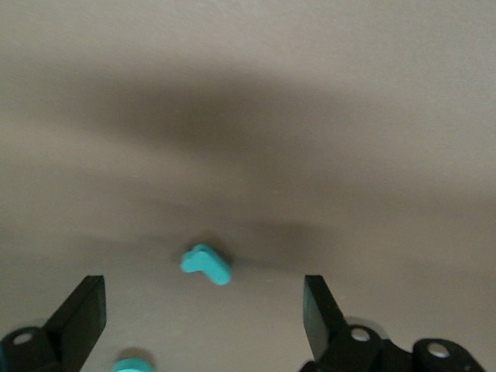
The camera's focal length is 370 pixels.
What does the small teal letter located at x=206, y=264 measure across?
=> 1.5 cm
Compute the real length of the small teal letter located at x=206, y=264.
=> 2.8 cm
